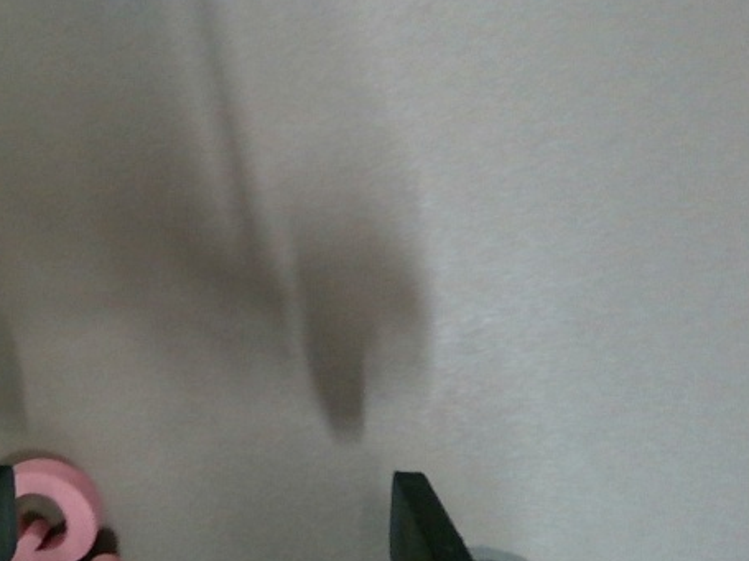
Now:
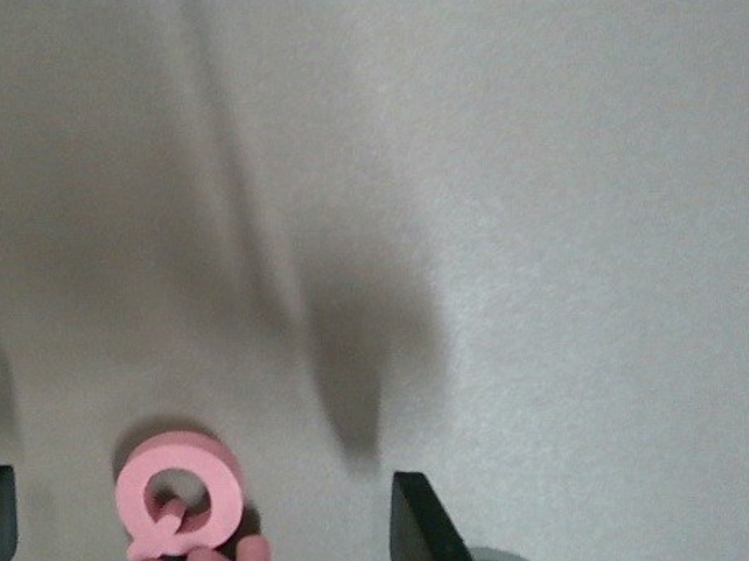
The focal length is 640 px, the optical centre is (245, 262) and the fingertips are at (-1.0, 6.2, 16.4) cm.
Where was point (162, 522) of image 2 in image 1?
[24, 540]
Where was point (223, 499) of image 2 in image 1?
[80, 523]
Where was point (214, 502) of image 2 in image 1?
[70, 525]
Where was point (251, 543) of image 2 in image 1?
out of view
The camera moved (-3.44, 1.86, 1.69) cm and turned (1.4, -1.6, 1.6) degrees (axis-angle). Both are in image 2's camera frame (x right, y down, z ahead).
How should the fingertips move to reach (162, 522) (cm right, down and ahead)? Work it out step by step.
In image 1: (24, 540)
Lens distortion: small
Corrected for the turn = (24, 540) rotated by (-1.4, 1.6, -1.6) degrees = (50, 562)
Parallax in x = 50 − 162 = -112 px
Pixels from centre = 50 − 245 = -195 px
Depth = (focal length × move right − pixels from centre × move ahead) ÷ parallax = (640 × (-3.44) − (-195) × 1.69) ÷ (-112) = (-2201.6 − (-329.55)) ÷ (-112) = -1872.05 ÷ (-112) = 16.7 cm
Right of the camera = (x − centre x) × depth ÷ focal length = (162 − 245) × 16.7 ÷ 640 = -2.2 cm
Down from the camera = (y − centre y) × depth ÷ focal length = (522 − 262) × 16.7 ÷ 640 = 6.8 cm
Offset = (right, down, depth) − fingertips = (-2.2, 6.8, 16.7) − (-1.0, 6.2, 16.4) = (-1.2, 0.6, 0.3) cm
If I closed now, would that point be between the fingertips? yes
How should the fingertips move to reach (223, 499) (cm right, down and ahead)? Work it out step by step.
In image 1: (80, 523)
Lens distortion: small
Corrected for the turn = (80, 523) rotated by (-1.4, 1.6, -1.6) degrees = (105, 544)
Parallax in x = 105 − 223 = -118 px
Pixels from centre = 105 − 245 = -140 px
Depth = (focal length × move right − pixels from centre × move ahead) ÷ parallax = (640 × (-3.44) − (-140) × 1.69) ÷ (-118) = (-2201.6 − (-236.6)) ÷ (-118) = -1965 ÷ (-118) = 16.7 cm
Right of the camera = (x − centre x) × depth ÷ focal length = (223 − 245) × 16.7 ÷ 640 = -0.6 cm
Down from the camera = (y − centre y) × depth ÷ focal length = (499 − 262) × 16.7 ÷ 640 = 6.2 cm
Offset = (right, down, depth) − fingertips = (-0.6, 6.2, 16.7) − (-1.0, 6.2, 16.4) = (0.4, 0.0, 0.3) cm
If I closed now, would that point be between the fingertips? yes
